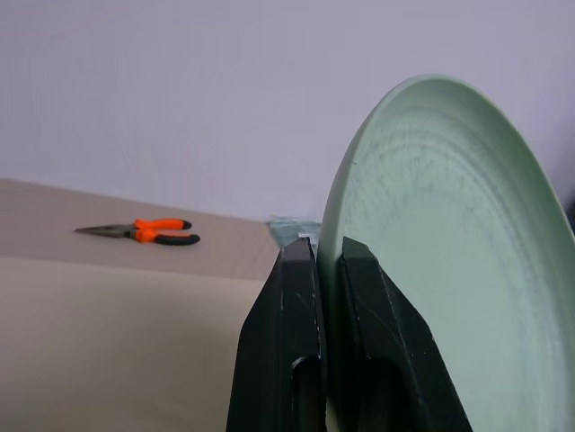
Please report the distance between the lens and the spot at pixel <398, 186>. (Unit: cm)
The depth is 14.4 centimeters.
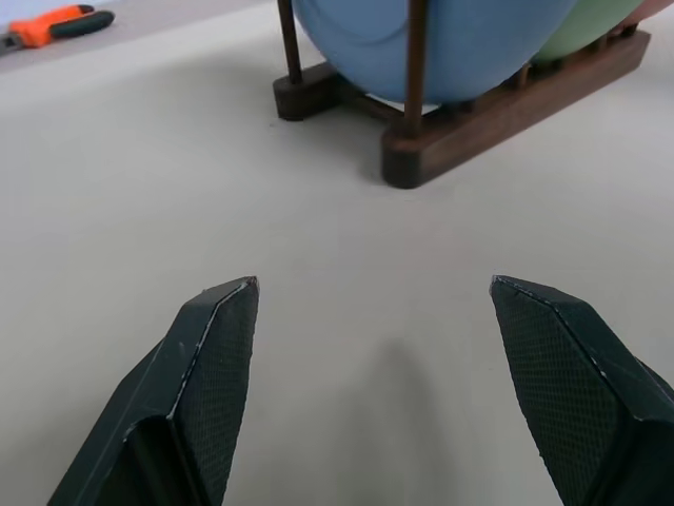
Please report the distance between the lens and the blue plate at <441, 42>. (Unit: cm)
The depth is 15.1 centimeters.
